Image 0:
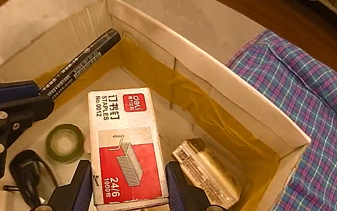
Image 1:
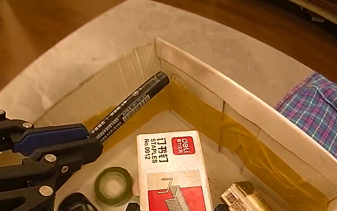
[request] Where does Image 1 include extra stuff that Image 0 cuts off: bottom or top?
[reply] top
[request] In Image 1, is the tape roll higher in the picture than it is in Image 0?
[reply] no
